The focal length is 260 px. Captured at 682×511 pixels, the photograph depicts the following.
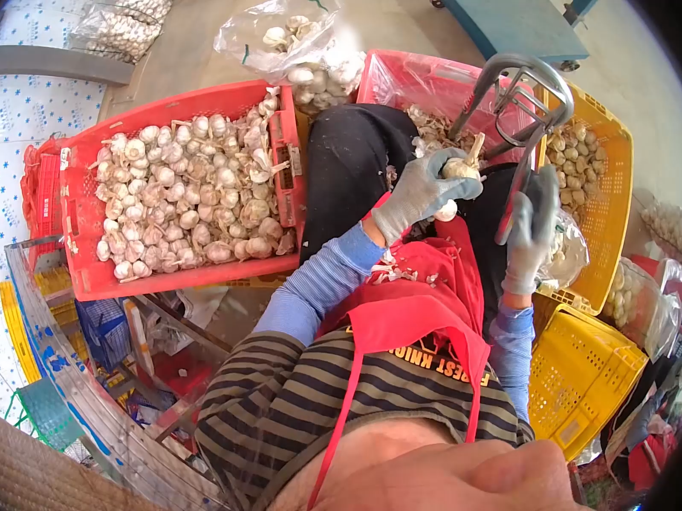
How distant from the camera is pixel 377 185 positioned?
1.467ft

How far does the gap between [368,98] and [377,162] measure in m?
0.239

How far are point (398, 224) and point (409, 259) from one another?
15.0 cm

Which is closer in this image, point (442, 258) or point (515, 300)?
point (515, 300)

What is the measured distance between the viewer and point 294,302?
0.363 m

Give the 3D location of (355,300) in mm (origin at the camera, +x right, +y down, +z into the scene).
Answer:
(24, 74, 432)

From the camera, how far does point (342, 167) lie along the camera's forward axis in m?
0.395

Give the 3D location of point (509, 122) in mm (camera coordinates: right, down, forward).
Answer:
(411, -317, 475)

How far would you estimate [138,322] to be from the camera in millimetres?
714

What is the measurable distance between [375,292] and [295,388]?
260mm

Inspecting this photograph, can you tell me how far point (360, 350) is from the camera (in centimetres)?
23.7

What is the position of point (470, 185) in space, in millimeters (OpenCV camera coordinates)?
(164, -87, 292)

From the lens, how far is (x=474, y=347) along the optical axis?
25.9 centimetres

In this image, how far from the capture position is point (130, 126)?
1.432 feet

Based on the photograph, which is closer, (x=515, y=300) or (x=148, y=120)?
(x=515, y=300)

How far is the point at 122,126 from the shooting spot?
1.385 feet

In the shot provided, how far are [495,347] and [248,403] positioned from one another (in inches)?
13.95

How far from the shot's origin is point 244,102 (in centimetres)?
54.0

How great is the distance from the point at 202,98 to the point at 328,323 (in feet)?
1.865

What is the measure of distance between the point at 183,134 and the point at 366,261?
55.8 cm
